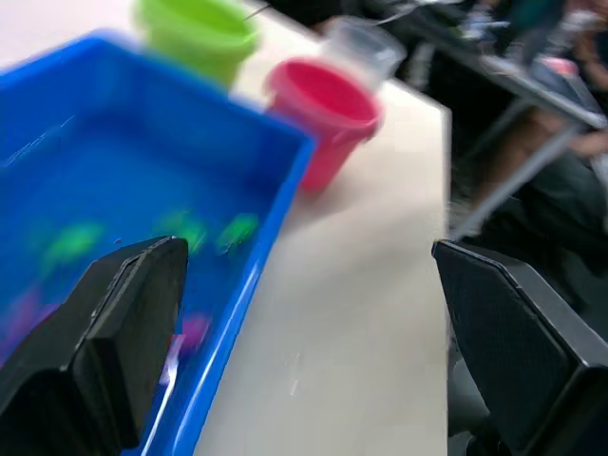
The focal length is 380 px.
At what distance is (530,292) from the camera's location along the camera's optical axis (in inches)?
2.58

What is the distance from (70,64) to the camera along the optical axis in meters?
0.261

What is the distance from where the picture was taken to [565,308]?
63mm

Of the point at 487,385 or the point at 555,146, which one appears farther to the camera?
the point at 555,146

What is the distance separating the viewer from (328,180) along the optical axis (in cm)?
38.1

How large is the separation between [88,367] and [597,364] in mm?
75

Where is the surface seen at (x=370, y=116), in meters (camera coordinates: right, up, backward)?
(0.070, 0.120, -0.392)

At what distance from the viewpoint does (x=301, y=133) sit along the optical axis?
1.009 ft

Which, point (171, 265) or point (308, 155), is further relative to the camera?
point (308, 155)

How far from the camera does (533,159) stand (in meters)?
0.985

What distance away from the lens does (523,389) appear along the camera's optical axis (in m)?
0.064

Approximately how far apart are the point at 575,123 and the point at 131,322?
1.140 metres

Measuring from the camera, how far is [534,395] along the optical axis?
0.062 meters

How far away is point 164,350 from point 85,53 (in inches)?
11.06

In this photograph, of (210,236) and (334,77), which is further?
(334,77)

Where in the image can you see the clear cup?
(366,44)

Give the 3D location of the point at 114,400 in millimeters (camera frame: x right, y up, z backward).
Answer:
(-31, -28, -61)

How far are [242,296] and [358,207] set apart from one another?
0.231 metres
